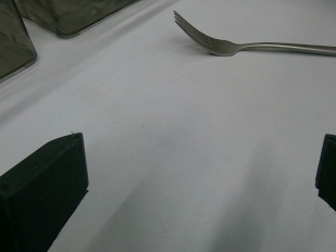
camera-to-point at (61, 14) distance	0.184 m.
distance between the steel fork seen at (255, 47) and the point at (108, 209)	0.180 m.
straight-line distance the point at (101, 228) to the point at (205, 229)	0.049 m.
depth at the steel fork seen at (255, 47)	0.207 m.
